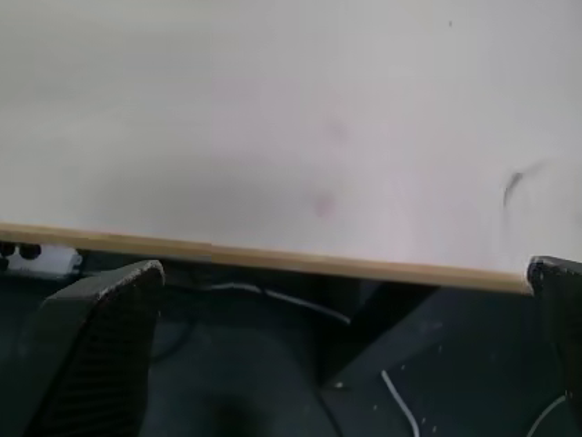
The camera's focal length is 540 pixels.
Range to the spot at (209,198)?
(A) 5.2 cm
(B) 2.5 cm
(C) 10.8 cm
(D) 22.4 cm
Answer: (D)
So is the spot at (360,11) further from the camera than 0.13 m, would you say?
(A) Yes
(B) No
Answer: (A)
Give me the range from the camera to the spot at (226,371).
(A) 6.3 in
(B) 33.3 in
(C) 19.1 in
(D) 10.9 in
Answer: (B)
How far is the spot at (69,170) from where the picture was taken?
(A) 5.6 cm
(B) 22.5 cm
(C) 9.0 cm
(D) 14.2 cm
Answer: (B)
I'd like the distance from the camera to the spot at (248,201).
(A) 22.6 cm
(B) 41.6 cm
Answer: (A)
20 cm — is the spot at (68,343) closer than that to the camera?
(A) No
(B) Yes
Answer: (B)
